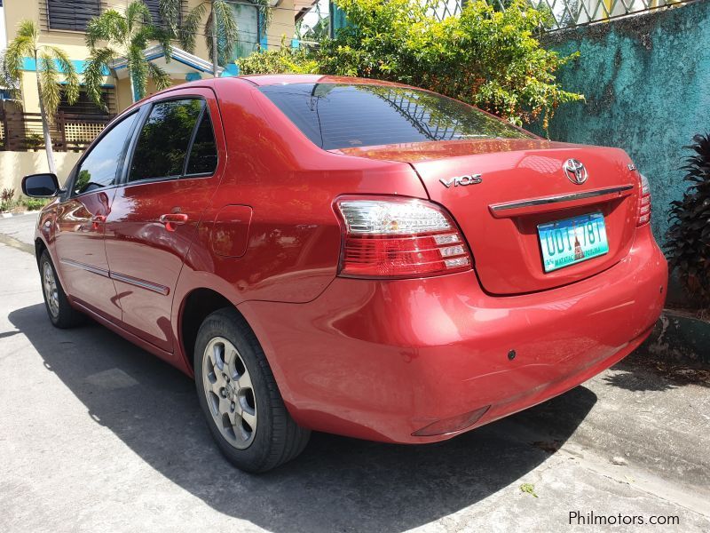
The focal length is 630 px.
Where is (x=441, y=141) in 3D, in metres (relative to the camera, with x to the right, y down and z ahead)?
(0.34, -0.49, 2.48)

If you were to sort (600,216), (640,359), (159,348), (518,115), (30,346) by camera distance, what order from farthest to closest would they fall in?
(518,115) > (30,346) > (640,359) > (159,348) > (600,216)

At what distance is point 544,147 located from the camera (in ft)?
7.92

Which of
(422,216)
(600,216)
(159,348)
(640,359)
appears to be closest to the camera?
(422,216)

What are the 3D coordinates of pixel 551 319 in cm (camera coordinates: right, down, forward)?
(67, 18, 215)

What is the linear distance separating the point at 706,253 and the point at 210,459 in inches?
117

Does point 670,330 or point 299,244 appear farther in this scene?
point 670,330

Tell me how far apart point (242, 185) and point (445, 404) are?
118 centimetres

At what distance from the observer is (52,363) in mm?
4176

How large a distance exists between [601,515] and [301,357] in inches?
48.8

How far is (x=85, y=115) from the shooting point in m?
23.3

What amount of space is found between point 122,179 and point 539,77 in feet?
11.2

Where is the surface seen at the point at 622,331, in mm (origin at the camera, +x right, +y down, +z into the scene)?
(1035, 252, 2447)

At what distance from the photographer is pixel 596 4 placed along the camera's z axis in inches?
197

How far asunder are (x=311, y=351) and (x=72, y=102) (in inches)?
847

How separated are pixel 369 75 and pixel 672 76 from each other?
2534 millimetres

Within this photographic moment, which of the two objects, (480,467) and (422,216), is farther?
(480,467)

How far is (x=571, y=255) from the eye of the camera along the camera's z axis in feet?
7.60

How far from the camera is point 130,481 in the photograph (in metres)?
2.65

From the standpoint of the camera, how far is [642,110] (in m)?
4.62

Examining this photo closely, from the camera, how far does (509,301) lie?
2.11 metres

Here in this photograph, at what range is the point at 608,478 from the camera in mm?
2564
